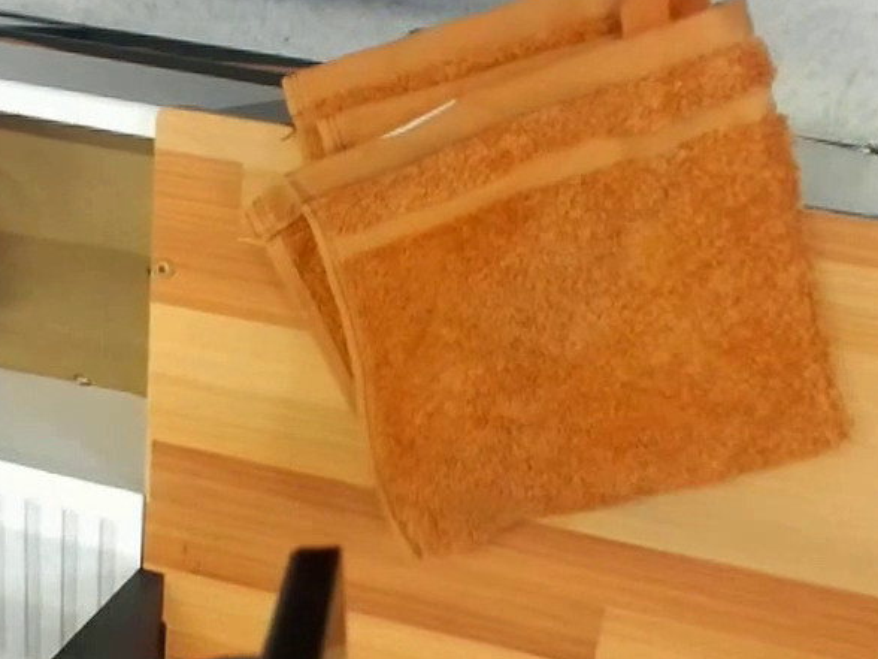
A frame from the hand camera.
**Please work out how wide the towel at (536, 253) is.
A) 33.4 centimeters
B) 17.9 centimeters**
B

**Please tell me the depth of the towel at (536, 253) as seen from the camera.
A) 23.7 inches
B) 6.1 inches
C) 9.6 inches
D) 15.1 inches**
D

